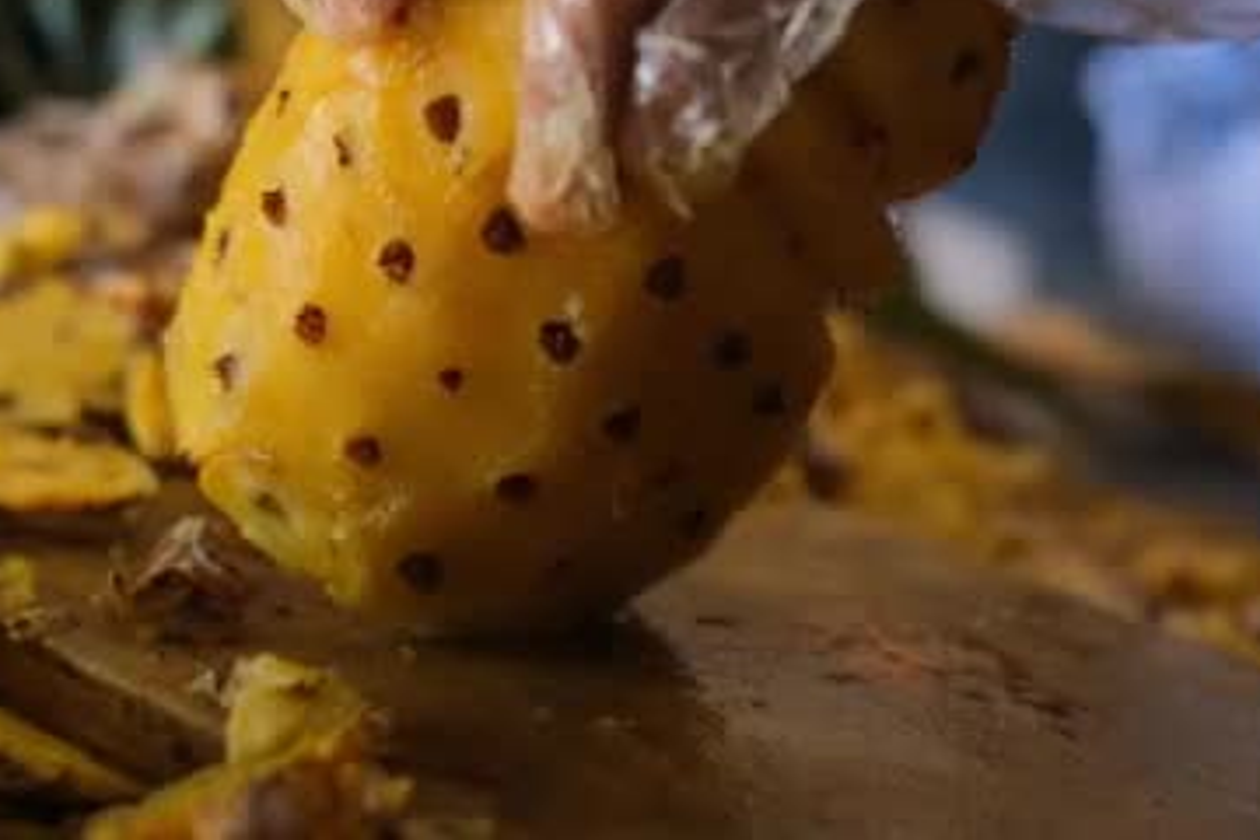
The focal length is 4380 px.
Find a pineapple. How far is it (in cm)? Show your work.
Position in the image: (526, 341)
Edges: (204, 481), (1002, 40)
Size in pixels = √((1002 − 204)² + (481 − 40)²) = 912 px
True size ≈ 14.0 cm
Distance = focal length × true size / size in pixels = 4380 × 14.0 / 912 = 67.2 cm
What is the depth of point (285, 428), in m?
0.678
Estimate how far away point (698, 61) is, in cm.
64.0
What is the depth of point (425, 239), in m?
0.665
